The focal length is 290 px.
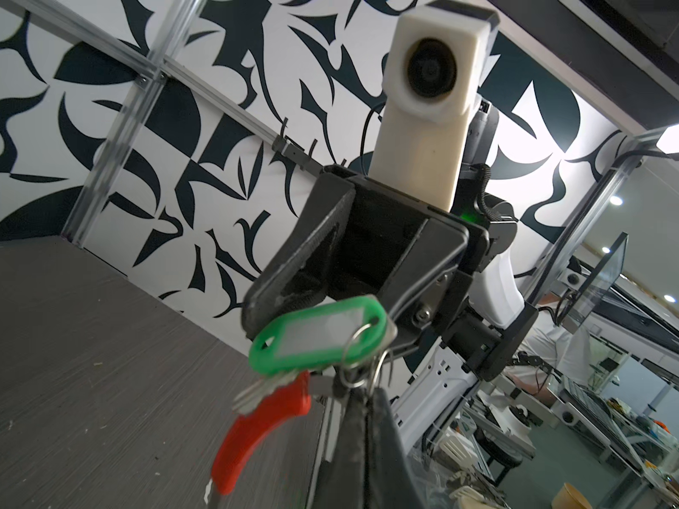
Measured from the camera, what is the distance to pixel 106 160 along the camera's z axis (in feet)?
2.345

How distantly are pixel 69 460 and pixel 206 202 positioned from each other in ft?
1.618

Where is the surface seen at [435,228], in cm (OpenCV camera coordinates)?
(4.4, -1.1, 12.6)

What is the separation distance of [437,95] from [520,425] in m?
1.394

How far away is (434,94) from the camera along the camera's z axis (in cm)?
11.6

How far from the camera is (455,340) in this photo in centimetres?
43.7

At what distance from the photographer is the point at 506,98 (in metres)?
0.623

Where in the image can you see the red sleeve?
(256, 436)

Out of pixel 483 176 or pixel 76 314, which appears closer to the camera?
pixel 483 176

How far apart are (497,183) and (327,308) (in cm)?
70.2

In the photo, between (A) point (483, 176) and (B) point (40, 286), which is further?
(B) point (40, 286)

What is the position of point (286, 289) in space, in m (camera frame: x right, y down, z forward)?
(-0.021, 0.014, 0.122)

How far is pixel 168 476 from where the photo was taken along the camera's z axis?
0.429 m

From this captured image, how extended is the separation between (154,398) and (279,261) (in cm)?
53.7

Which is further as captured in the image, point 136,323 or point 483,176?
point 136,323

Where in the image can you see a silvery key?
[256, 392]

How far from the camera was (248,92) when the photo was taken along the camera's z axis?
2.226ft

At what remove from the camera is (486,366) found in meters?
0.402

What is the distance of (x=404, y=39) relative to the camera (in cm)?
11.1
